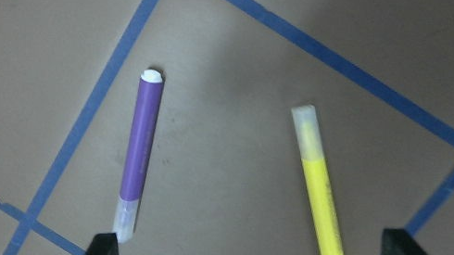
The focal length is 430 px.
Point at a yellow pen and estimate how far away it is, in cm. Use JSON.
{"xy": [305, 114], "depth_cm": 29.5}
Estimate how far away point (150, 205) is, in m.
0.330
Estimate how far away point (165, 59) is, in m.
0.304
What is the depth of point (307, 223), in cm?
31.8
